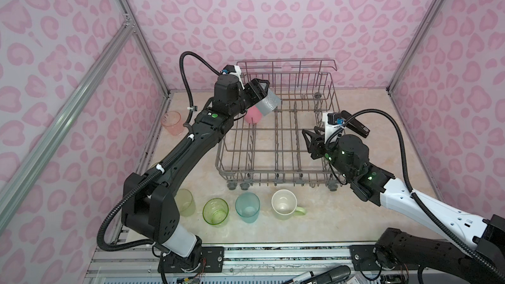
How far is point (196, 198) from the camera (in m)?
0.877
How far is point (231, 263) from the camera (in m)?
0.745
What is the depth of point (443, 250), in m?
0.520
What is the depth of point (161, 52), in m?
1.085
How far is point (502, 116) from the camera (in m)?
0.701
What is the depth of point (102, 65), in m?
0.757
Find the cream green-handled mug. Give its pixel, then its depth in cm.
(284, 206), 84.4 cm
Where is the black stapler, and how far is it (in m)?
(359, 126), 1.037 m
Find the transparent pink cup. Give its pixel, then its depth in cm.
(177, 126), 103.0 cm
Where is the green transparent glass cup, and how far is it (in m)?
(215, 211), 0.842 m
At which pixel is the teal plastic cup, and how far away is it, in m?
(247, 205), 0.853 m
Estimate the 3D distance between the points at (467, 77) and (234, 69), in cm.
79.9
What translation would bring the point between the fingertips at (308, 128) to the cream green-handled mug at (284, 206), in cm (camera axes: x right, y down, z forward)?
-7.3, 28.2, 7.0
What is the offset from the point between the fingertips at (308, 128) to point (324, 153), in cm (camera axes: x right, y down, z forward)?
2.9, 6.3, -9.6
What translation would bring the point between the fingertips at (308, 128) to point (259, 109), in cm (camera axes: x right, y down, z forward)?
-16.2, -6.4, 1.4
